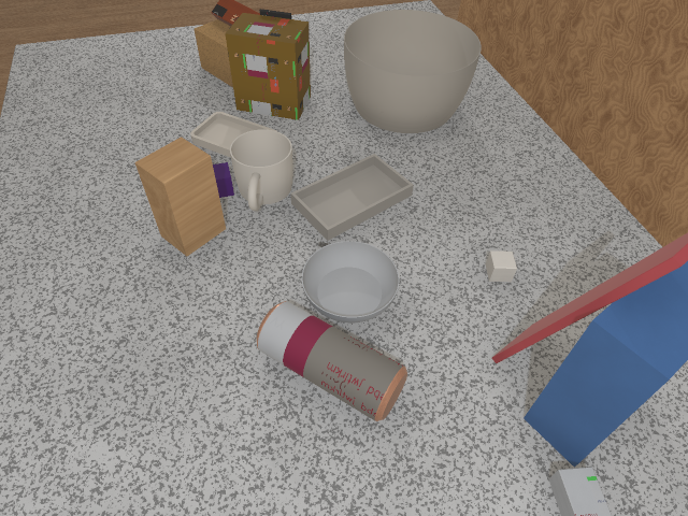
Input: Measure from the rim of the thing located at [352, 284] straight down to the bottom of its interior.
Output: about 2.5 cm
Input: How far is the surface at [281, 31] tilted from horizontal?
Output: about 0°
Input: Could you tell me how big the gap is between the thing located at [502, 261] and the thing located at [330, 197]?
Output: about 13.4 cm
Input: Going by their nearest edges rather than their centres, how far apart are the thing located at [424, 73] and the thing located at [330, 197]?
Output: about 6.9 cm
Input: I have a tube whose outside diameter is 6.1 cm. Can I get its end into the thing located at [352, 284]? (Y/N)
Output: Y
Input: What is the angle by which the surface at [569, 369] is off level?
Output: about 90°
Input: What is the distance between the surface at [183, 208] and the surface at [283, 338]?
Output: about 18.2 cm
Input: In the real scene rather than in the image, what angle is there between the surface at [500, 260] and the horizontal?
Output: about 0°
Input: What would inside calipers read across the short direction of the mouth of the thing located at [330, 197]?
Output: about 6.8 cm
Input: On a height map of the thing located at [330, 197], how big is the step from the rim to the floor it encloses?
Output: about 1.4 cm
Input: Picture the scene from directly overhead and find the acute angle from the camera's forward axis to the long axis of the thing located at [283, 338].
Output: about 59°
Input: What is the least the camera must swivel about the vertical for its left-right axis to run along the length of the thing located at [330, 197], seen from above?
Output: about 37°
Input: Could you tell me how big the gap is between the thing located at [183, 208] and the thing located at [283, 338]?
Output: about 14.5 cm
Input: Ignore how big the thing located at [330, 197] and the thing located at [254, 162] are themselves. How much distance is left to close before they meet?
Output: about 1.1 cm
